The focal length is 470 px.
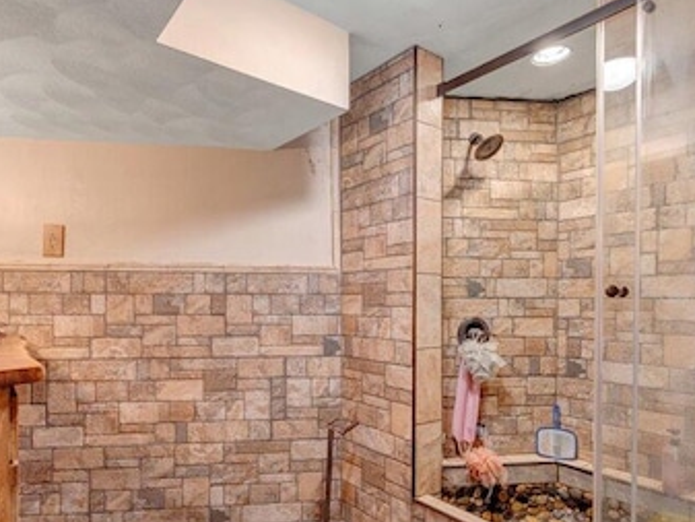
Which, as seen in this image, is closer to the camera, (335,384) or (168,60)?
(168,60)

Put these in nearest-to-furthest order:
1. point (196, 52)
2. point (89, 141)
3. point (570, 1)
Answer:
point (196, 52) → point (570, 1) → point (89, 141)

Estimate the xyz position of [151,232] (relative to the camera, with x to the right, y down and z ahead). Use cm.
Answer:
(-109, -14, 262)

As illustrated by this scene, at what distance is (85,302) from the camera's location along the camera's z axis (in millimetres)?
2484

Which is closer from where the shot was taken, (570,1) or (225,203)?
(570,1)

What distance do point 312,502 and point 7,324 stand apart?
1895 millimetres

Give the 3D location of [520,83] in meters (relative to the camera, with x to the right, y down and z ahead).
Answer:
(1.01, -1.02, 2.96)

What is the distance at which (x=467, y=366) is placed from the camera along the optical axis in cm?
270

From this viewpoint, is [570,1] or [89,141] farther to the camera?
[89,141]

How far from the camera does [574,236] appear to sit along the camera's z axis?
3.11m

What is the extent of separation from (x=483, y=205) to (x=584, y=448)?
163cm

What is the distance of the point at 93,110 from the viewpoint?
215 cm

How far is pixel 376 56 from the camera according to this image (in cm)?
254

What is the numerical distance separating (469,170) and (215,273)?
1.71 m

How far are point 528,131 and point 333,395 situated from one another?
212cm

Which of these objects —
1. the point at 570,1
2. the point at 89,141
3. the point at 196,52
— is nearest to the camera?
the point at 196,52

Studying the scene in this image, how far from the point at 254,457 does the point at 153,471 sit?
55cm

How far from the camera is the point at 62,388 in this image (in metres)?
2.40

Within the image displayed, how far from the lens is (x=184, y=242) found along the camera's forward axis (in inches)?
104

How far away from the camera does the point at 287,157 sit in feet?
9.29

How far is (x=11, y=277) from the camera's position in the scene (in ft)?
7.88

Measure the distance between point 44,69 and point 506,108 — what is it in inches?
101

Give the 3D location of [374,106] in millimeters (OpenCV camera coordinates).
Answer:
(136, -815, 2676)
